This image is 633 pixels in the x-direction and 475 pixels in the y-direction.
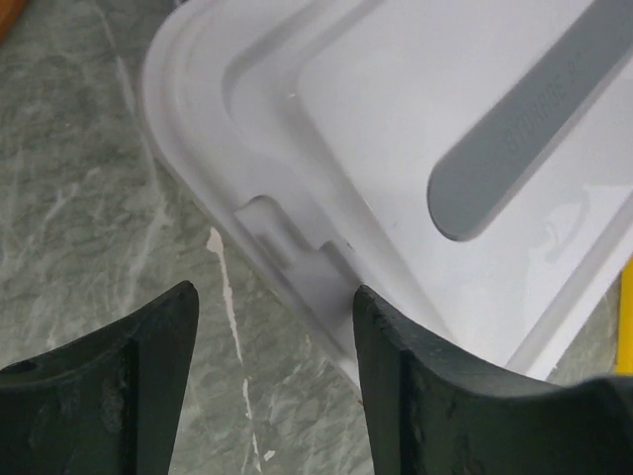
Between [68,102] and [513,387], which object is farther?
[68,102]

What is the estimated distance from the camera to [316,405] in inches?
12.82

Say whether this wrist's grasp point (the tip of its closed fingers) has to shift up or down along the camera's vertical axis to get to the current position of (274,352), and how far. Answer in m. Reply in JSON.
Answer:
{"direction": "down", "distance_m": 0.064}

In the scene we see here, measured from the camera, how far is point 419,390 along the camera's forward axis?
7.2 centimetres

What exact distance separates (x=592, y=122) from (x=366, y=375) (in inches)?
6.68

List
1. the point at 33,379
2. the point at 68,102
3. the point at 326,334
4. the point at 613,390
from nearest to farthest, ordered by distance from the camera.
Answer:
the point at 613,390 < the point at 33,379 < the point at 326,334 < the point at 68,102

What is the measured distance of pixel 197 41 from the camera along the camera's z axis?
116 millimetres

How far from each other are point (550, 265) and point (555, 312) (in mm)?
23

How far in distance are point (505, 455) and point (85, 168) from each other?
0.825 ft

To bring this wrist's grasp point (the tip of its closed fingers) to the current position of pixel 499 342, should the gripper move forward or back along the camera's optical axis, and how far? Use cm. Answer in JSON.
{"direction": "forward", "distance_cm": 3.5}

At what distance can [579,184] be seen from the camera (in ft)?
0.663

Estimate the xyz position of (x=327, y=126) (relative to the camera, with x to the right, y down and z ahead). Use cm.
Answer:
(0.3, -3.5, 13.6)

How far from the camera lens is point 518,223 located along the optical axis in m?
0.184

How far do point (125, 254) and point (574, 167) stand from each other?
24.2cm

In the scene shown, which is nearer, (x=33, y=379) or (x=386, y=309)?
(x=33, y=379)

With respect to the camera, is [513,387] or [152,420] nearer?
[513,387]

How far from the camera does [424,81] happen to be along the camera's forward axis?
154 millimetres

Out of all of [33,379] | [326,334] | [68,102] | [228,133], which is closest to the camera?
[33,379]

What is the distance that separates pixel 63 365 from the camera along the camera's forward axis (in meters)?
0.073

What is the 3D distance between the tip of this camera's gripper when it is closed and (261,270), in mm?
15

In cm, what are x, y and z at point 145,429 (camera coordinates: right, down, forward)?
(-3.9, 4.4, 9.4)

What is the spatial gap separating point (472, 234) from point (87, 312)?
0.214 meters

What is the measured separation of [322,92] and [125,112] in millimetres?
162

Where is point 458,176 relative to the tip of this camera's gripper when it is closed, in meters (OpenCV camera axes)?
(0.069, -0.042, 0.017)

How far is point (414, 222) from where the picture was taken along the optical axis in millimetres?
157

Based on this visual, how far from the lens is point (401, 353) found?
86 mm

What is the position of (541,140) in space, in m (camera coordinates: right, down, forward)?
(0.096, -0.042, 0.188)
